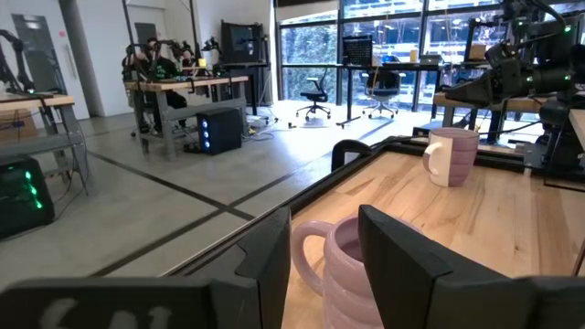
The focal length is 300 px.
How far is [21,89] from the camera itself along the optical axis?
2216 millimetres

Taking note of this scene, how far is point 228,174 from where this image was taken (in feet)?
9.173

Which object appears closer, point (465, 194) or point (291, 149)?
point (465, 194)

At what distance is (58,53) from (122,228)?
3989 millimetres

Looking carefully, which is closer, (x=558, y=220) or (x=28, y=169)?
(x=558, y=220)

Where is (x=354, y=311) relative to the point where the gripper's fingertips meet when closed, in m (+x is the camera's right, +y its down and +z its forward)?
(0.032, 0.085, 0.104)

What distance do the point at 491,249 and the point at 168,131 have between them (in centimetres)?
306.2

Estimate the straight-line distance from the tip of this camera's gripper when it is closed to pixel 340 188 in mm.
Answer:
484

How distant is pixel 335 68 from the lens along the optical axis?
4950mm

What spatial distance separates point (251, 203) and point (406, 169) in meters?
1.673

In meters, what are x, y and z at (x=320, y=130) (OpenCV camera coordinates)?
(0.352, -0.532, 4.215)

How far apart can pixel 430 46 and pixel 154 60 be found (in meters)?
3.503

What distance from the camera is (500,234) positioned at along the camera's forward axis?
0.428 metres

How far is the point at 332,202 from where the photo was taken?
0.533 m

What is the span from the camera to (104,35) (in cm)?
462.9

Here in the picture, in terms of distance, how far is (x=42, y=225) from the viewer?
6.872 ft

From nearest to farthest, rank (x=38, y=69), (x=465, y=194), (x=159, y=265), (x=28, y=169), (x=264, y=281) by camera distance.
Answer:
(x=264, y=281), (x=465, y=194), (x=159, y=265), (x=28, y=169), (x=38, y=69)

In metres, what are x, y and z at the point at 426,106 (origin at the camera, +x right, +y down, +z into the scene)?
(1.904, -0.892, 4.296)

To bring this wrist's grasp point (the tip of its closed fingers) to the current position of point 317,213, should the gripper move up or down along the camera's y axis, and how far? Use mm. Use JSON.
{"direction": "down", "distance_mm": 57}

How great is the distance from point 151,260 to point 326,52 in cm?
431.0

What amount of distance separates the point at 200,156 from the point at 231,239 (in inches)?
119.46

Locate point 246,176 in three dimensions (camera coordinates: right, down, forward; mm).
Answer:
(-449, 83, 2705)

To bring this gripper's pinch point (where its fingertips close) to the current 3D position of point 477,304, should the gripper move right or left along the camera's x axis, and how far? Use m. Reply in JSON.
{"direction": "right", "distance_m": 0.018}

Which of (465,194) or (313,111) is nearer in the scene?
(465,194)

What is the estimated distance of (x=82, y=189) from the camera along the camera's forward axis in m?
2.586

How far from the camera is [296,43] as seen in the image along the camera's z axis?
17.048ft

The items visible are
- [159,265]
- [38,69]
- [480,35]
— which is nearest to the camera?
[159,265]
